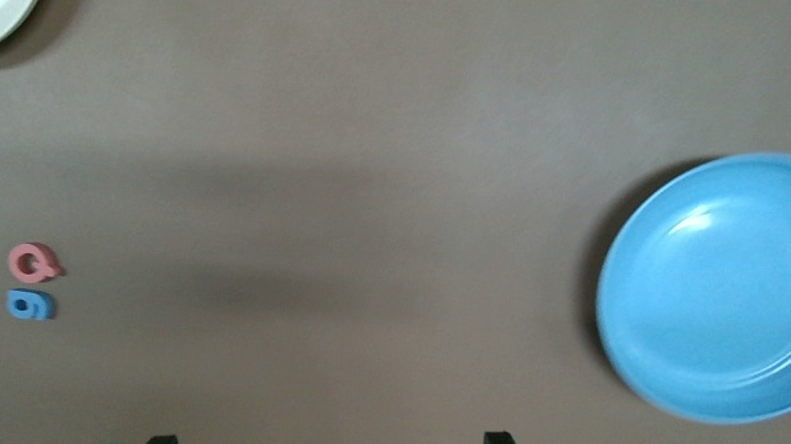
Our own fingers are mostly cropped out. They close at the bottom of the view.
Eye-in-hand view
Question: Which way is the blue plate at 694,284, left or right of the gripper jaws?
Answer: Right

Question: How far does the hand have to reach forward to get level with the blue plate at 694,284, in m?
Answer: 0.220 meters

